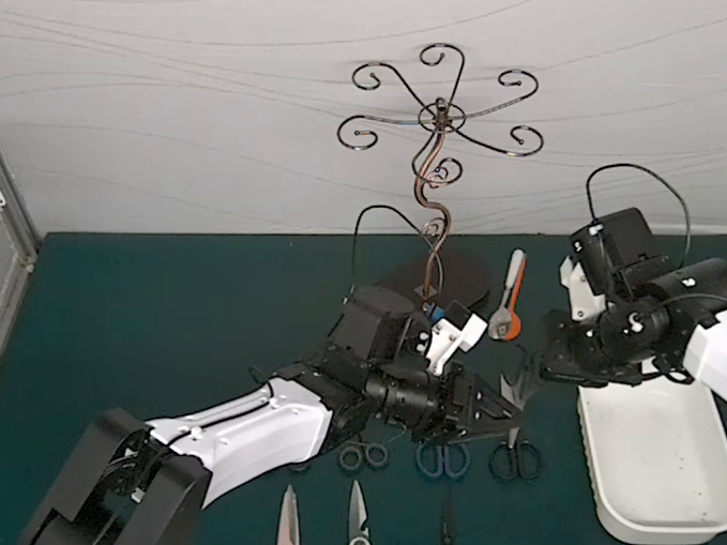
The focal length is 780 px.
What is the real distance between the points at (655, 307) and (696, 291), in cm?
3.2
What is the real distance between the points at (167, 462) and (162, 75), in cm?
67.0
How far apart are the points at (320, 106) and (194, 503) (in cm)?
71.8
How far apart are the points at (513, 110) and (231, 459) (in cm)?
56.5
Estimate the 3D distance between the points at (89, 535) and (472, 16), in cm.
77.1
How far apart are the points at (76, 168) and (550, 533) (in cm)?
84.0
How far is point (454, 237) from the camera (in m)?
1.100
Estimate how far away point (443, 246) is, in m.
1.089
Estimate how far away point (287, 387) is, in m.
0.692
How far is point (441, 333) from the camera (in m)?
0.840
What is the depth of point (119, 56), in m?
1.026
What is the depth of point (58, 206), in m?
1.207
